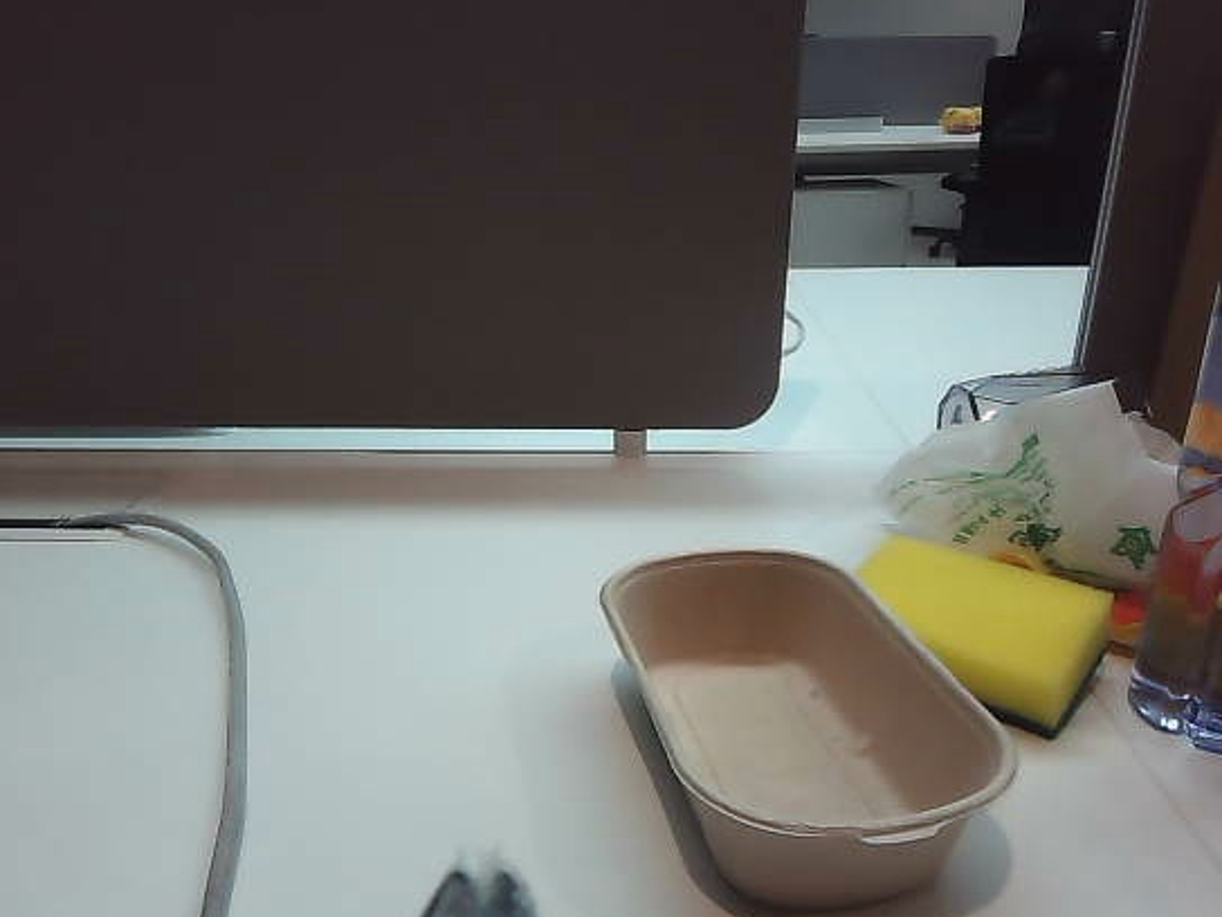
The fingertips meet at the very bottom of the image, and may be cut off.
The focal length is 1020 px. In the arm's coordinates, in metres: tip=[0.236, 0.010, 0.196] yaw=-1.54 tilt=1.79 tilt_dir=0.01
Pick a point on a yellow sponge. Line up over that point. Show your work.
Yellow sponge: at (982, 628)
Where the gripper would land: below the picture
Gap right in the picture ≈ 0.167 m
Gap up in the picture ≈ 0.308 m
Picture right, in the arm's axes = (cos(yaw), sin(yaw)) = (cos(-1.54), sin(-1.54)) = (0.031, -1.000)
Picture up, in the arm's axes = (-sin(yaw), cos(yaw)) = (1.000, 0.031)
Move = gap right × picture right + gap up × picture up = 0.167 × (0.031, -1.000) + 0.308 × (1.000, 0.031) = (0.313, -0.157) m
New position = tip + move = (0.236, 0.010) + (0.313, -0.157) = (0.549, -0.147) m
Distance to move = √(0.313² + (-0.157)²) = 0.350 m
Already lined up (within 0.02 m)? 0.350 ≥ 0.02, so no
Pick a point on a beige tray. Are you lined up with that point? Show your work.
Beige tray: at (807, 720)
Where the gripper would land: below the picture
Gap right in the picture ≈ 0.091 m
Gap up in the picture ≈ 0.290 m
Picture right, in the arm's axes = (cos(yaw), sin(yaw)) = (cos(-1.54), sin(-1.54)) = (0.031, -1.000)
Picture up, in the arm's axes = (-sin(yaw), cos(yaw)) = (1.000, 0.031)
Move = gap right × picture right + gap up × picture up = 0.091 × (0.031, -1.000) + 0.290 × (1.000, 0.031) = (0.293, -0.082) m
New position = tip + move = (0.236, 0.010) + (0.293, -0.082) = (0.529, -0.072) m
Distance to move = √(0.293² + (-0.082)²) = 0.304 m
Lined up (within 0.02 m)? 0.304 ≥ 0.02, so no
